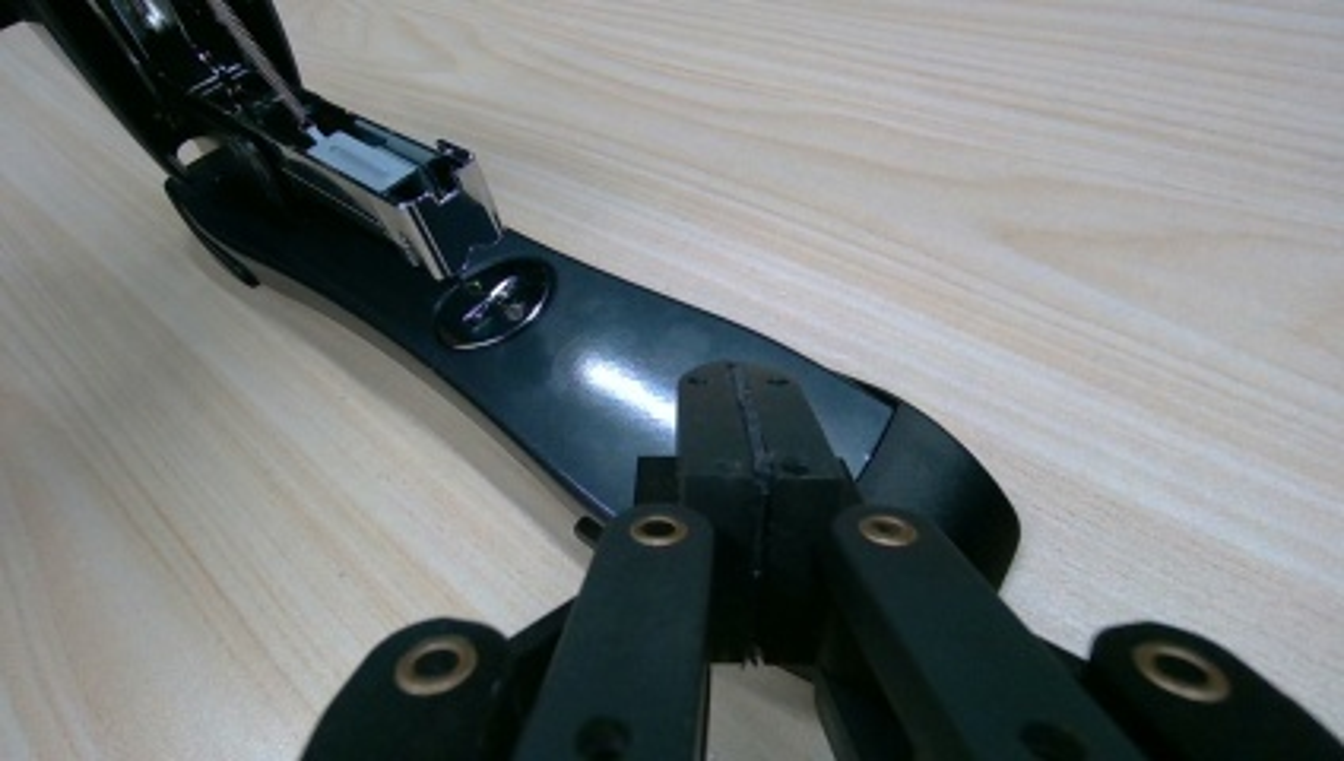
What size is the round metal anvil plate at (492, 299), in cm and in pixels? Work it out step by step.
Physical size ≈ 2.7 cm
Opposite edges: (438, 332), (554, 274)
Apparent size = √((554 − 438)² + (332 − 274)²) = 130 px
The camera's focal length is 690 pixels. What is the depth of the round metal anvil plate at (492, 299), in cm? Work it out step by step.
Distance from the camera = focal length × physical size / apparent size = 690 × 2.7 / 130 = 14.3 cm
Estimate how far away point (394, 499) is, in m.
0.140
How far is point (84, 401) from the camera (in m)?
0.173
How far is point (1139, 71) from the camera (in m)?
0.189
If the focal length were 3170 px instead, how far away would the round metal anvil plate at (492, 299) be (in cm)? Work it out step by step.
Distance from the camera = focal length × physical size / apparent size = 3170 × 2.7 / 130 = 65.8 cm
